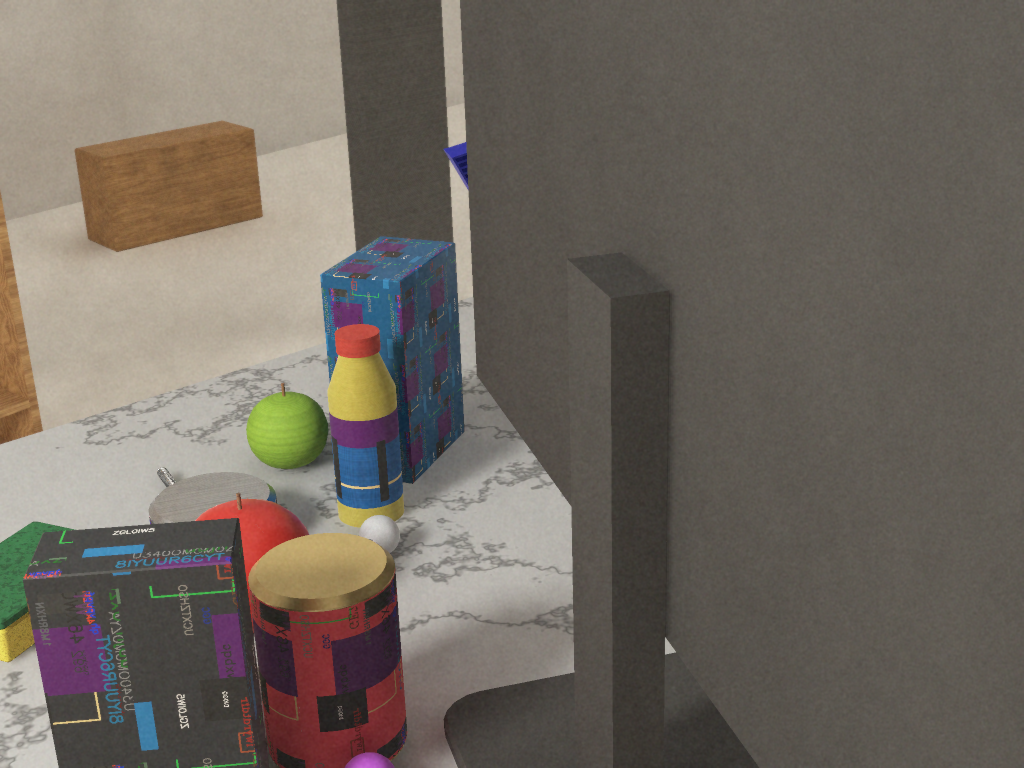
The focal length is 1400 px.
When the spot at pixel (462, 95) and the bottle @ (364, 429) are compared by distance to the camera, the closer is the bottle @ (364, 429).
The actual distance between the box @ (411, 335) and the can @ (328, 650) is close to 14.0 inches.
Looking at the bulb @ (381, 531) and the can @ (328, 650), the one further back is the bulb.
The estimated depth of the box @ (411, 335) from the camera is 39.4 inches.
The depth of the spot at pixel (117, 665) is 24.4 inches.
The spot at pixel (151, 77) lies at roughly 166.7 inches from the camera.
